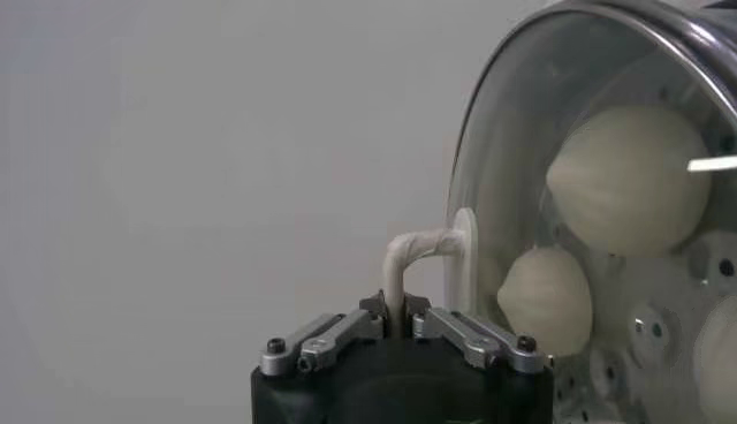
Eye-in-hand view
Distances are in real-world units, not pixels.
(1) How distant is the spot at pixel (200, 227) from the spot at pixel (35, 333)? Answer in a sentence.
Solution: distance from the spot at pixel (35, 333) to the spot at pixel (200, 227) is roughly 23.6 cm
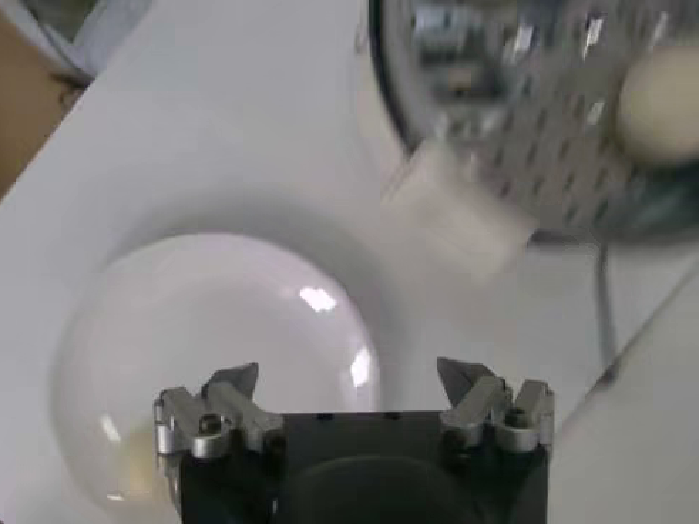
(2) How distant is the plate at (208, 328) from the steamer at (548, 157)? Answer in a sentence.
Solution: distance from the steamer at (548, 157) to the plate at (208, 328) is roughly 33.5 cm
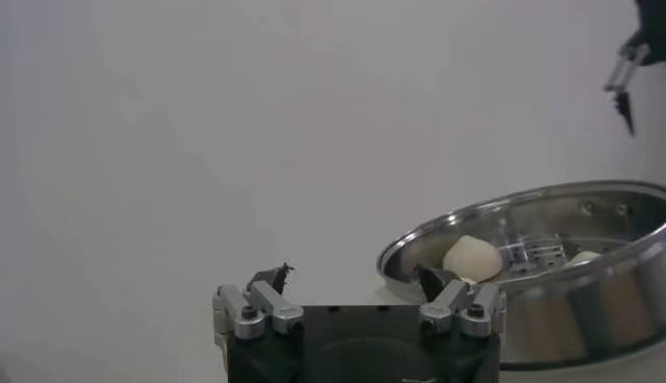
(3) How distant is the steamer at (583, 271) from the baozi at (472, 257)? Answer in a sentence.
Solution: distance from the baozi at (472, 257) to the steamer at (583, 271) is roughly 16.8 cm
